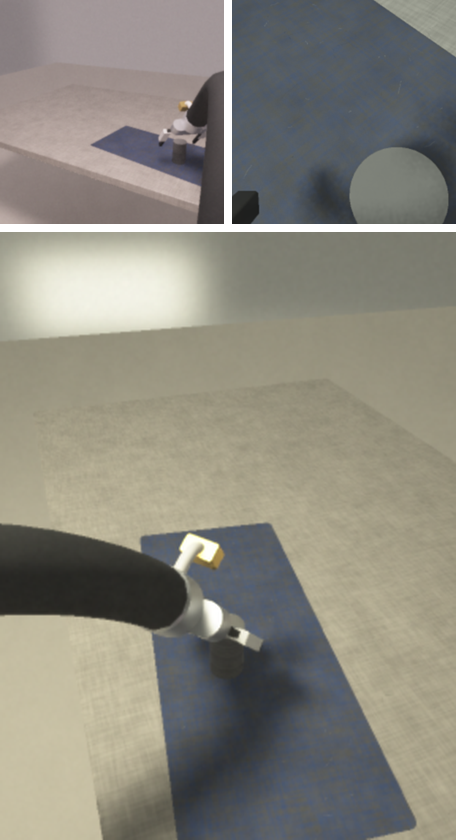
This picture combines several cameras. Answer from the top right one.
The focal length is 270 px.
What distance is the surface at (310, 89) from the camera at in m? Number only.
0.252
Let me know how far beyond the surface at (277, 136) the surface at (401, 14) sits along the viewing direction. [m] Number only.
0.062
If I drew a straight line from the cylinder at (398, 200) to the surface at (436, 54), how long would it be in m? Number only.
0.181
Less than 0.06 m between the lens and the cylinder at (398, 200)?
no
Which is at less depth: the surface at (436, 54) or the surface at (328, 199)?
surface at (328, 199)
